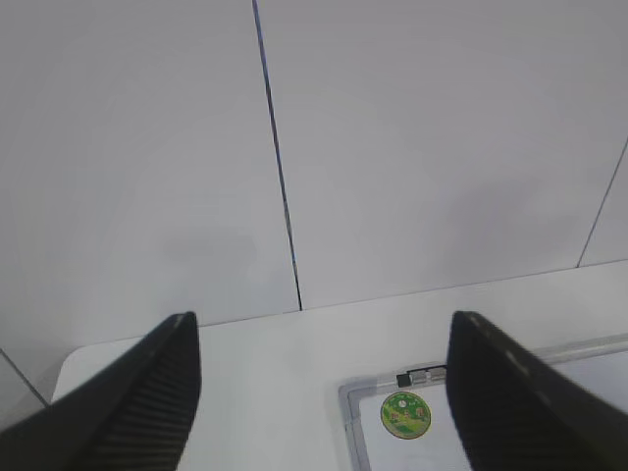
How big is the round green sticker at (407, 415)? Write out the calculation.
True span ≈ 5.5 cm
Edges: (380, 415), (431, 415)
Span in the image = 431 - 380 = 51 px
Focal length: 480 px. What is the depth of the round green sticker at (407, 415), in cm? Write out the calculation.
Depth = focal length × true span / span in the image = 480 × 5.5 / 51 = 51.8 cm
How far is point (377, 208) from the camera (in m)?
0.56
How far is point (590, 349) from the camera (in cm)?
57.6
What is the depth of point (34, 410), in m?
0.72
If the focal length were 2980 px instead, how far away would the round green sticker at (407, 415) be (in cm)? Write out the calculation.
Depth = focal length × true span / span in the image = 2980 × 5.5 / 51 = 321.4 cm
